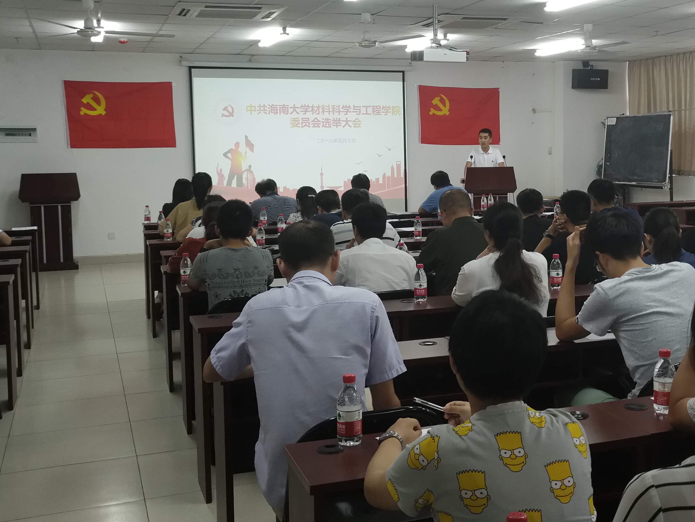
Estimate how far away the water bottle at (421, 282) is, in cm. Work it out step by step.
Edges: (419, 263), (419, 302)
Real span ~ 19.4 cm
Span in the image = 302 - 263 = 39 px
Focal length ~ 840 px
Distance from the camera = focal length * real span / span in the image = 840 * 19.4 / 39 = 417.8 cm
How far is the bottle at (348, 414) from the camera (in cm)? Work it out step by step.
Edges: (349, 373), (348, 446)
Real span ~ 19.4 cm
Span in the image = sqrt((349 - 348)**2 + (446 - 373)**2) = 73 px
Distance from the camera = focal length * real span / span in the image = 840 * 19.4 / 73 = 223.2 cm
